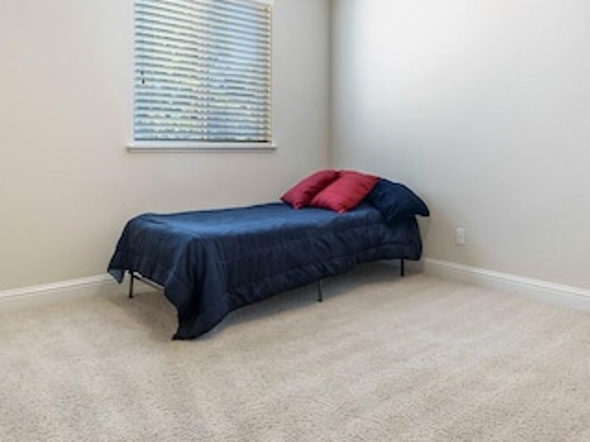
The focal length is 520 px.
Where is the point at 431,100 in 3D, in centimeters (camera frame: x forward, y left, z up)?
(387, -106, 93)

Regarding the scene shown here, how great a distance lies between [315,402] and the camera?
7.14ft

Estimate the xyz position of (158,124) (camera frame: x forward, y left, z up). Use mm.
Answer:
(3881, 986, 723)

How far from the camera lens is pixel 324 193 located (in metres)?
3.98

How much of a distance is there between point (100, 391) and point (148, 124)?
2056mm

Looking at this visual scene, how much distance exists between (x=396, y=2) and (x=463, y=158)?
4.62 ft

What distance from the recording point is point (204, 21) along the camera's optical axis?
13.0 ft

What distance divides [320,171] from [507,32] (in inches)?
73.9

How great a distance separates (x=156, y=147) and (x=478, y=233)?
240 centimetres

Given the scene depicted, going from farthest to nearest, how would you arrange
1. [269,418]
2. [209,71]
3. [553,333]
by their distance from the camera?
[209,71], [553,333], [269,418]

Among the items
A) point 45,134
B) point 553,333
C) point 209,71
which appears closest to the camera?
point 553,333

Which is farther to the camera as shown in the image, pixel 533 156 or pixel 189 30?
pixel 189 30

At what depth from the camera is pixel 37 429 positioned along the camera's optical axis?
6.73 ft

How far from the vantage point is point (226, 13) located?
13.4ft

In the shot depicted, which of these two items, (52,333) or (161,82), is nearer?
(52,333)

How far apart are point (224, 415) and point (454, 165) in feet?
8.16

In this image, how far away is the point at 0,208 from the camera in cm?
332

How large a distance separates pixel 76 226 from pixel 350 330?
1922 mm

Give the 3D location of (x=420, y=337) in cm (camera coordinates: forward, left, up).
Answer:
(282, -68, -60)

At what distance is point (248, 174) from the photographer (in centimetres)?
439

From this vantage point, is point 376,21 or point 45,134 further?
point 376,21

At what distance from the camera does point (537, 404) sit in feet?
6.82

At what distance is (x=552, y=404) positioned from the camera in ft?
6.80
